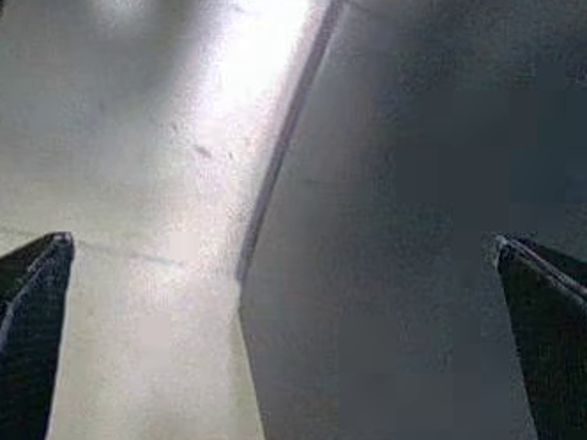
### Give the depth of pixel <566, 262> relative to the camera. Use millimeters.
107 millimeters

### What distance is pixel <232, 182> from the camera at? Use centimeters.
67.4 centimeters

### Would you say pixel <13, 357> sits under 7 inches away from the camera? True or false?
true

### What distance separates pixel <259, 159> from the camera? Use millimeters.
669 millimeters

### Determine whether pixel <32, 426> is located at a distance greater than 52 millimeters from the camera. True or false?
true

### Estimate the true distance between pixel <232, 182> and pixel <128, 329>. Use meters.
0.188 meters

